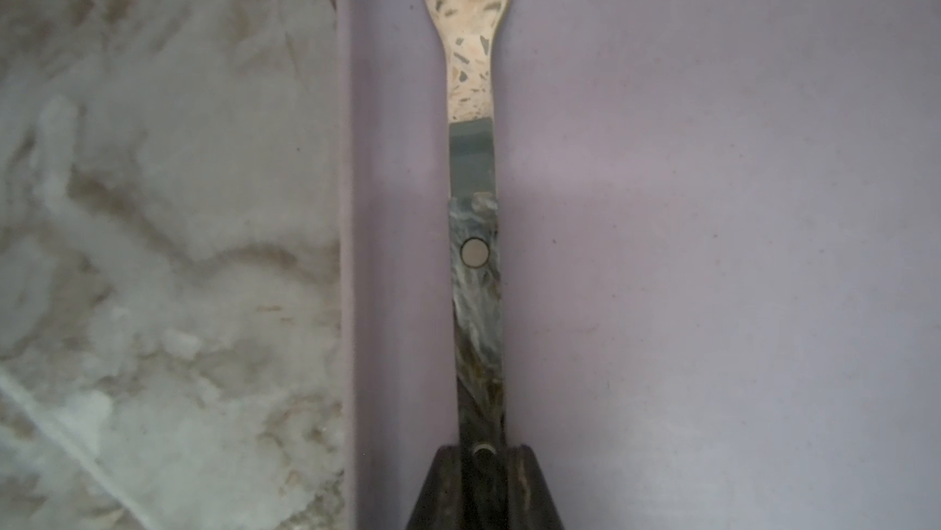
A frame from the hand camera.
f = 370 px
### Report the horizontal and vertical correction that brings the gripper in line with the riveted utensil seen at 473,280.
It needs 0.4 cm to the left and 4.4 cm up.

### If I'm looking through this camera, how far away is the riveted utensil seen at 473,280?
Depth: 8.6 cm.

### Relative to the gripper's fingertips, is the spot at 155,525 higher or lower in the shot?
The spot at 155,525 is lower in the shot.

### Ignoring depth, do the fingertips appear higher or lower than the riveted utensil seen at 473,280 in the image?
In the image, the fingertips appear lower than the riveted utensil seen at 473,280.

